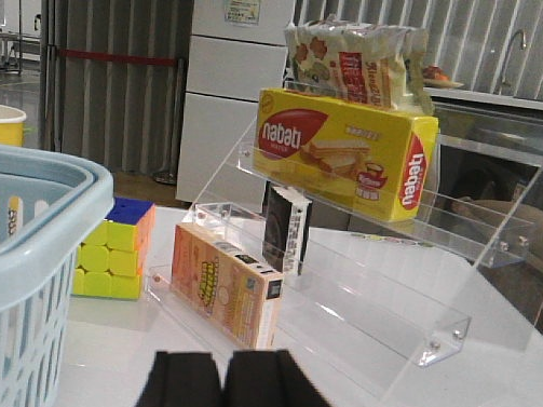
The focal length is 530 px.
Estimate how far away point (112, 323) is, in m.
0.535
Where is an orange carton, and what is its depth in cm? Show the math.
Position in the image: (358, 155)
Opposite edges: (332, 199), (351, 103)
Apparent size = sqrt((351 - 332)^2 + (199 - 103)^2) = 98 px
True size: about 9.0 cm
Distance = focal length * true size / apparent size = 530 * 9.0 / 98 = 48.7 cm
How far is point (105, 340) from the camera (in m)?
0.504
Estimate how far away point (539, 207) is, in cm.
40.7
